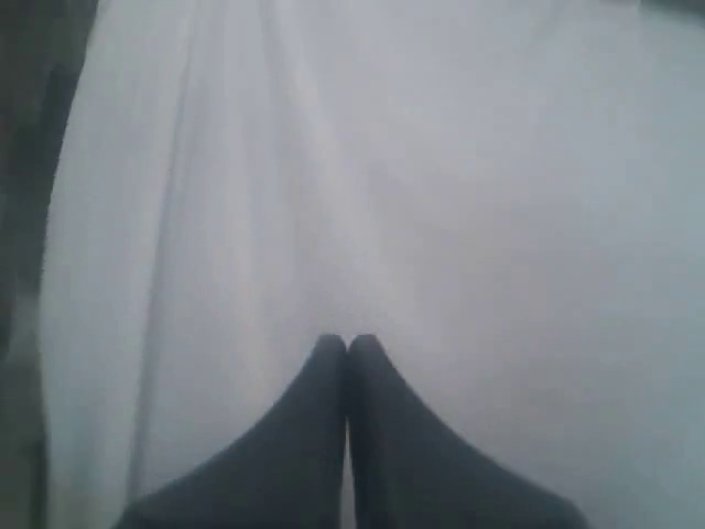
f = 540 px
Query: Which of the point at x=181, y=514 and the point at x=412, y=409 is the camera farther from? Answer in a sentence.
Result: Of the point at x=181, y=514 and the point at x=412, y=409, the one farther from the camera is the point at x=412, y=409.
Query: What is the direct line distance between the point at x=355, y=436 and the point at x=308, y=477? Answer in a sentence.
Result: The point at x=355, y=436 and the point at x=308, y=477 sit about 0.032 m from each other.
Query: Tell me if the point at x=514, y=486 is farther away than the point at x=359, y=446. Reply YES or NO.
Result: NO
